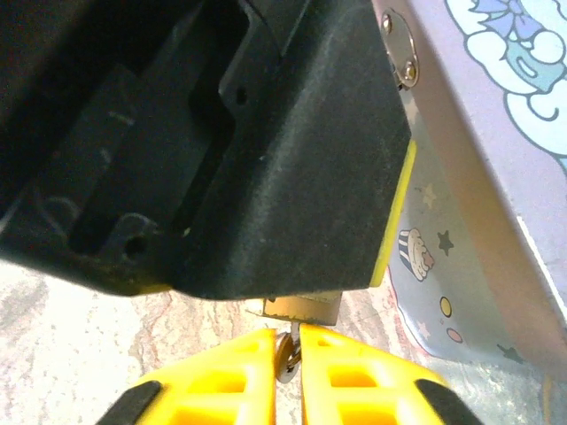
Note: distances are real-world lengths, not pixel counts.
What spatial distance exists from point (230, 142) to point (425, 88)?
5.6 centimetres

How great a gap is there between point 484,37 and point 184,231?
0.082m

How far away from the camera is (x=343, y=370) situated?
0.072 metres

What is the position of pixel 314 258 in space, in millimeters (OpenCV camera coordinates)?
(5, 7, 52)

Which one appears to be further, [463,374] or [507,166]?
[463,374]

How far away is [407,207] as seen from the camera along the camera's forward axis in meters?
0.106

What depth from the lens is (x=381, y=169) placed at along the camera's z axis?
0.213 feet

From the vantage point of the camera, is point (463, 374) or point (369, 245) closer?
point (369, 245)

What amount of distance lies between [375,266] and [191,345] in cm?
8.3

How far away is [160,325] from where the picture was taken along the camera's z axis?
122 millimetres

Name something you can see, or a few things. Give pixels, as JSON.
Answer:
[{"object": "key", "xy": [284, 355]}]

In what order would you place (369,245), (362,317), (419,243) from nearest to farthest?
(369,245), (419,243), (362,317)

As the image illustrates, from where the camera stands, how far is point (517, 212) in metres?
0.065

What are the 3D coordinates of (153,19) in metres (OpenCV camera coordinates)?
(-0.014, -0.020, 0.036)

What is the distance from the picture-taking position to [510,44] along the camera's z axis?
0.080 meters

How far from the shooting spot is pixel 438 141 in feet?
0.267

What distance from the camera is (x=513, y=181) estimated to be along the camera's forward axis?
0.067m

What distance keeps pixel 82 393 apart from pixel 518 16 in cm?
16.6
